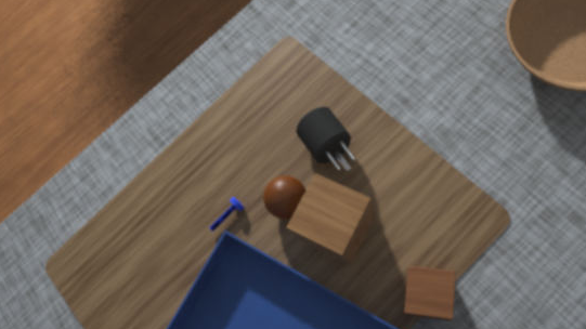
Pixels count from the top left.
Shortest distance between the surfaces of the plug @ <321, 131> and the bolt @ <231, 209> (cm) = 6.6 cm
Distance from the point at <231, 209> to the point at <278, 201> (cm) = 5.0 cm
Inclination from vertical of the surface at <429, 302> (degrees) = 90 degrees
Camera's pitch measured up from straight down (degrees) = 24 degrees
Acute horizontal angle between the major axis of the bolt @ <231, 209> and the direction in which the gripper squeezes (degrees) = 46 degrees
